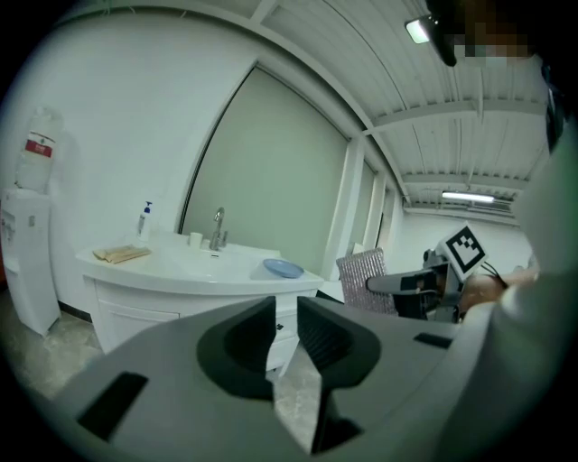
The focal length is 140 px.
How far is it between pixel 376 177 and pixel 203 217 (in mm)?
2884

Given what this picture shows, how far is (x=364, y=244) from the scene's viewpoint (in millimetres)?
2302

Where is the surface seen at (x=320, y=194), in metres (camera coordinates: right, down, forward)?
(0.368, -0.407, 1.501)

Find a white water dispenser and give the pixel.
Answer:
[26, 263]

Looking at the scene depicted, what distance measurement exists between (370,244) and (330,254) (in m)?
1.120

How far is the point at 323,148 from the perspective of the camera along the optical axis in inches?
57.14

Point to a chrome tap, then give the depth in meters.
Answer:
(218, 230), 0.753 meters

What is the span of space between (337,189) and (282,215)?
0.912 m

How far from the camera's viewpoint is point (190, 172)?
0.670 metres

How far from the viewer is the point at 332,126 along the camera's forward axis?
1.502 metres

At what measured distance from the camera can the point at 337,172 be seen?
1.644 meters

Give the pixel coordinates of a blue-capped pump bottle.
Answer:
[145, 219]

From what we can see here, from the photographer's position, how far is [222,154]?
0.877m

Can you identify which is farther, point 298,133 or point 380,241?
point 380,241

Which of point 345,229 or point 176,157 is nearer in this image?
point 176,157

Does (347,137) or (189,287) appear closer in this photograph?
(189,287)

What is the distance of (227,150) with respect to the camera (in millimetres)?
887

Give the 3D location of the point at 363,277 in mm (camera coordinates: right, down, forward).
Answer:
(129, 81, 209)

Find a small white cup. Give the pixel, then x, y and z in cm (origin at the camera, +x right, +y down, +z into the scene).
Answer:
(196, 239), at (-50.5, 5.2, 67.1)

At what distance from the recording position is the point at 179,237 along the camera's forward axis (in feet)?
2.161

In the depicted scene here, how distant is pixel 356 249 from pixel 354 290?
234.9 centimetres
